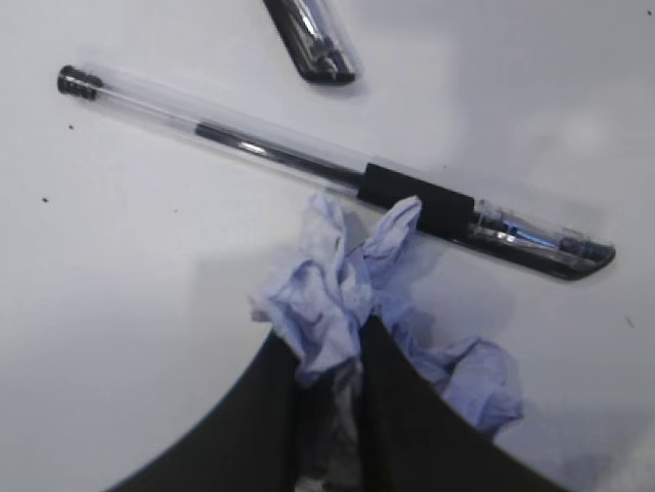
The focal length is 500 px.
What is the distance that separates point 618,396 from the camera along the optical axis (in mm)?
141

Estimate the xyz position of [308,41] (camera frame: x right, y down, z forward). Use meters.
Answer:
(-0.005, -0.047, 0.129)

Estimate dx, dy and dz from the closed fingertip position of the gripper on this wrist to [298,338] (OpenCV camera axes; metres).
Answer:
(-0.005, -0.002, -0.018)

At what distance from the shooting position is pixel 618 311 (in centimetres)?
14.0

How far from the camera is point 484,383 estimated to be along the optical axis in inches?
5.17

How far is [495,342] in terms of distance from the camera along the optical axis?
0.463 feet

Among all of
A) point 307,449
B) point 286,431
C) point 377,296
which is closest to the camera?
point 286,431

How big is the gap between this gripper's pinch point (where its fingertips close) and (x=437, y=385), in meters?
0.04

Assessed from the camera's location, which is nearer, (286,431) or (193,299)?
(286,431)

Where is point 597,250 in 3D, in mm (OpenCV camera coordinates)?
(71, 6, 135)

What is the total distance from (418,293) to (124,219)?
85mm

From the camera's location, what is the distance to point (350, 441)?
0.10 m

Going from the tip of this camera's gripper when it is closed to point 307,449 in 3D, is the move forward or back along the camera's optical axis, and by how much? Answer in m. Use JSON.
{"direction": "back", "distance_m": 0.019}

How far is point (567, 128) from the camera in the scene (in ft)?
0.45

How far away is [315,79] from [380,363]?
0.248ft

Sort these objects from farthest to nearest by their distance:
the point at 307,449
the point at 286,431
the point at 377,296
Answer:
1. the point at 377,296
2. the point at 307,449
3. the point at 286,431

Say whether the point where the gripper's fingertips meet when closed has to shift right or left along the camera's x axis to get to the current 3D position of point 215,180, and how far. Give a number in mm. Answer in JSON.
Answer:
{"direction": "left", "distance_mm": 31}

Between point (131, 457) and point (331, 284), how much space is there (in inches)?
3.44

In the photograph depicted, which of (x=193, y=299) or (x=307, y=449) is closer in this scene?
(x=307, y=449)

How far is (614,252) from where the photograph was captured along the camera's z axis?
0.449ft

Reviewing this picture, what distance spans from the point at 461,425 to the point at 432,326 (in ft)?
0.22

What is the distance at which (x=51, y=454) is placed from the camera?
14.8 centimetres

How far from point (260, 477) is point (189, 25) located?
11.7 centimetres

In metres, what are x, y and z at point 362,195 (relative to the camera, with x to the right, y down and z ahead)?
(0.009, -0.008, 0.132)

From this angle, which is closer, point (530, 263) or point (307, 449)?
point (307, 449)

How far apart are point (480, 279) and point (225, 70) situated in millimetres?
91

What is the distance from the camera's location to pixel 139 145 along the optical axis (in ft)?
0.46
